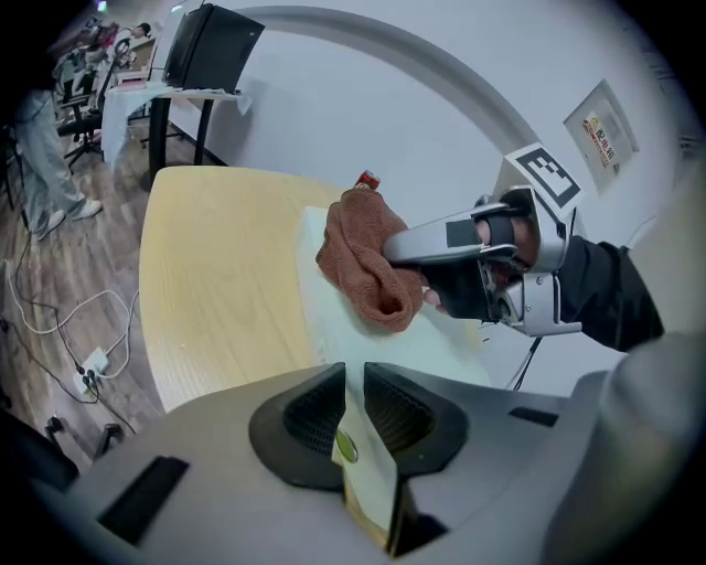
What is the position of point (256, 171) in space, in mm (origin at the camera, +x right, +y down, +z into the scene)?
(-198, -224, 272)

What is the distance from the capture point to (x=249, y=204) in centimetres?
21.7

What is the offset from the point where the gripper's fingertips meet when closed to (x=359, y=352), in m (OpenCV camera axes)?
(-0.004, 0.005, 0.021)

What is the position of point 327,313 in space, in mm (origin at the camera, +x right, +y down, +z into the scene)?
(-22, 26, 132)

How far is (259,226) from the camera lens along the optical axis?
0.675 feet

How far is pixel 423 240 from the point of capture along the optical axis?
0.392 feet

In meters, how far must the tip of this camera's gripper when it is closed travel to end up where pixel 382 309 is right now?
0.04

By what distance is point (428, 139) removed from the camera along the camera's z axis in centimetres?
70.2

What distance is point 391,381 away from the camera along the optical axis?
0.269 feet

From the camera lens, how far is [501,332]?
34.66 inches

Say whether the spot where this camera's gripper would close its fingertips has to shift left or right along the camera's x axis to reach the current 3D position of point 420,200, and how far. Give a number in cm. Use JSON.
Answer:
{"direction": "right", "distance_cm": 38.9}

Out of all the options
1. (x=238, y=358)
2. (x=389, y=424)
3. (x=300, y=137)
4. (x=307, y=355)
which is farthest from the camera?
(x=300, y=137)

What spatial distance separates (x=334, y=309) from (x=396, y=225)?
0.305ft

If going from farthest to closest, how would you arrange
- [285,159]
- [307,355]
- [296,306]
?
1. [285,159]
2. [296,306]
3. [307,355]

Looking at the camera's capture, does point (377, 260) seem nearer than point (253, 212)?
Yes

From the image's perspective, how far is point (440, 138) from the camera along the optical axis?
677 millimetres

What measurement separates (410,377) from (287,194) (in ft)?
1.10

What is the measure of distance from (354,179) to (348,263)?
3.446ft

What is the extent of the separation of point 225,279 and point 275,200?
17.7cm

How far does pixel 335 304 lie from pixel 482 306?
0.477 feet

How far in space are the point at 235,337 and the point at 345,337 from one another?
0.10m

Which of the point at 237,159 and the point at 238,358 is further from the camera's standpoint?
the point at 237,159

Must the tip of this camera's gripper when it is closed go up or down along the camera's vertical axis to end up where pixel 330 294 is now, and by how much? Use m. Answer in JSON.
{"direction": "up", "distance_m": 0.043}

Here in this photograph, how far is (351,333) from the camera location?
0.441 feet

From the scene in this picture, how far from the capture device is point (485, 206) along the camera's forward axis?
0.10 metres

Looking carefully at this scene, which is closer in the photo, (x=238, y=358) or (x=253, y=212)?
(x=238, y=358)

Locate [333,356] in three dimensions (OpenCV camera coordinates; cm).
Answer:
(-1.7, 6.0, 12.7)
